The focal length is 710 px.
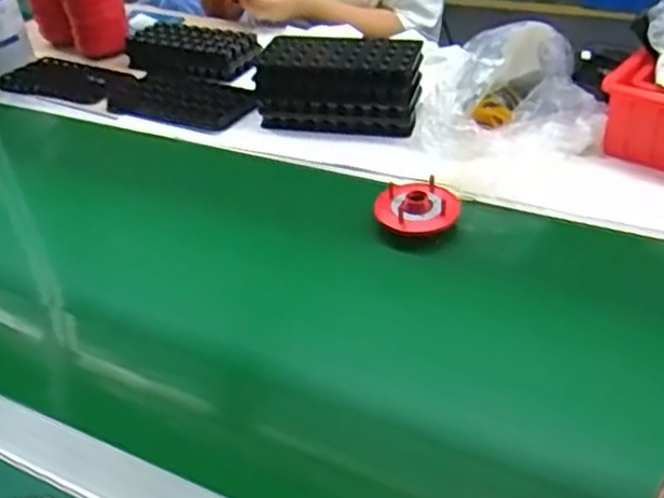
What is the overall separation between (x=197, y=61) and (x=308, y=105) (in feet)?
0.965

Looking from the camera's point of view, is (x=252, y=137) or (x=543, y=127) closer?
(x=543, y=127)

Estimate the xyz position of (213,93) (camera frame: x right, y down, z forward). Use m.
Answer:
(-0.163, -0.215, 0.982)

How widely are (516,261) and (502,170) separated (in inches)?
16.94

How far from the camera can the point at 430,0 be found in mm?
1272

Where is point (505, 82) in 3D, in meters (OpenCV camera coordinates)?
(0.212, -0.204, 0.871)

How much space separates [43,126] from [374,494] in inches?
35.98

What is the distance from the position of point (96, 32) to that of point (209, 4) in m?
0.346

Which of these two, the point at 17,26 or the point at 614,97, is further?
the point at 17,26

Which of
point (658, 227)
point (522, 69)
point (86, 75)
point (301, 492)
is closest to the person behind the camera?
point (658, 227)

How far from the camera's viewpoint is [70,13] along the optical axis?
117.0cm

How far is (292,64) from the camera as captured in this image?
2.843 feet

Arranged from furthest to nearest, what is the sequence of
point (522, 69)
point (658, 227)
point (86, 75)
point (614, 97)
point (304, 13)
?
point (304, 13) → point (86, 75) → point (522, 69) → point (614, 97) → point (658, 227)

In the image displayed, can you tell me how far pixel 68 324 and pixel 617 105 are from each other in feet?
3.264

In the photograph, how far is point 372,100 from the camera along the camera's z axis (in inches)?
34.08

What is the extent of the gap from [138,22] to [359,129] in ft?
1.910

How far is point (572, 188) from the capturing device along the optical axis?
734 mm

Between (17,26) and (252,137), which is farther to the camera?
(17,26)

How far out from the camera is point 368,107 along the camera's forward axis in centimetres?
87.3

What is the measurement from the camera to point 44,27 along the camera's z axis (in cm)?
125.2

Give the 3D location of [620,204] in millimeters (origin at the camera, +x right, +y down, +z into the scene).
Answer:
(292, -45, 720)

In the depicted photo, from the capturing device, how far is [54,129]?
1.251m

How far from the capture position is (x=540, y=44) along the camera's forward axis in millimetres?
853
